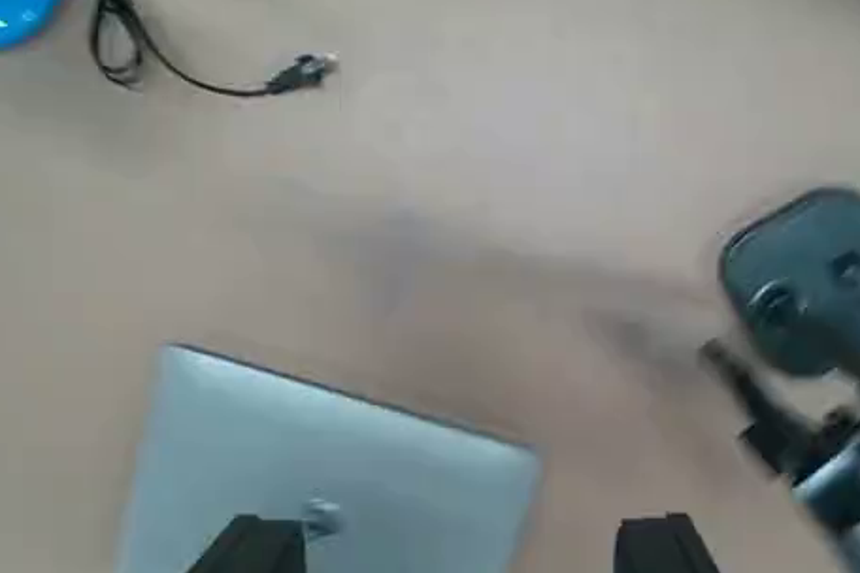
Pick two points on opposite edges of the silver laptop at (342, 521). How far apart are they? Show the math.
Physical size ≈ 30.5 cm
Edges: (138, 462), (506, 569)
Size in the image = sqrt((506 - 138)^2 + (569 - 462)^2) = 383 px
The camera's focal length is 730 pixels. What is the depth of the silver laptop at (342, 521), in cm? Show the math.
Distance = focal length * physical size / size in the image = 730 * 30.5 / 383 = 58.1 cm
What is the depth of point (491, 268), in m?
0.56
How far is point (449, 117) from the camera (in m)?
0.54
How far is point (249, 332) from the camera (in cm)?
56.6
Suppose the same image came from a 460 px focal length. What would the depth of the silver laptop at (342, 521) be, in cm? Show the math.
Distance = focal length * physical size / size in the image = 460 * 30.5 / 383 = 36.6 cm
